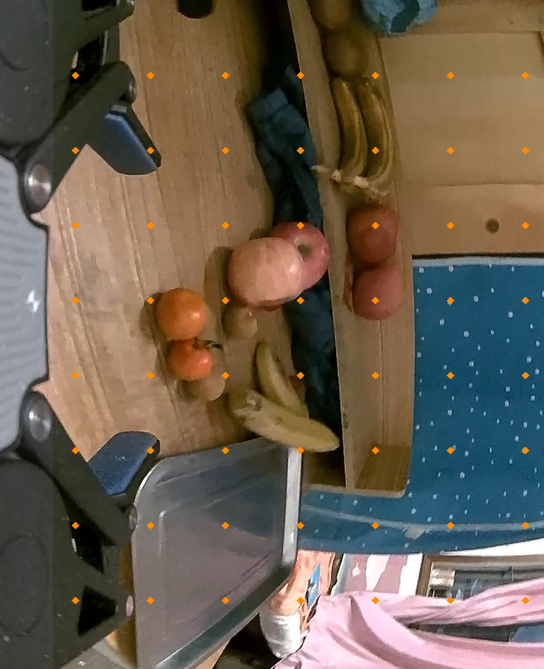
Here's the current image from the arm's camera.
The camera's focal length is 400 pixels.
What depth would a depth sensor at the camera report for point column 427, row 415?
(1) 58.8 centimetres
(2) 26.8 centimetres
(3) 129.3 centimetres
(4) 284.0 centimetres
(1) 58.8 centimetres
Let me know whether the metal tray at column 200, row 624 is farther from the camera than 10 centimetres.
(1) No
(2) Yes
(2) Yes
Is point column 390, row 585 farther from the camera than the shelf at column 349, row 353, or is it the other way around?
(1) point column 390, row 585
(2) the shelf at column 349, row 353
(1) point column 390, row 585
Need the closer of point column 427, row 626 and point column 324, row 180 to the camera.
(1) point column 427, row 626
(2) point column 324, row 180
(2) point column 324, row 180
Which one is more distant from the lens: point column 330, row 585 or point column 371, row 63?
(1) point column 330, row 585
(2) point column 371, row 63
(1) point column 330, row 585
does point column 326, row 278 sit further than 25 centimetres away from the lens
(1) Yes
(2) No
(1) Yes
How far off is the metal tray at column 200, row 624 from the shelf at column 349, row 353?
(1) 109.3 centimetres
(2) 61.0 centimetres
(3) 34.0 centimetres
(3) 34.0 centimetres
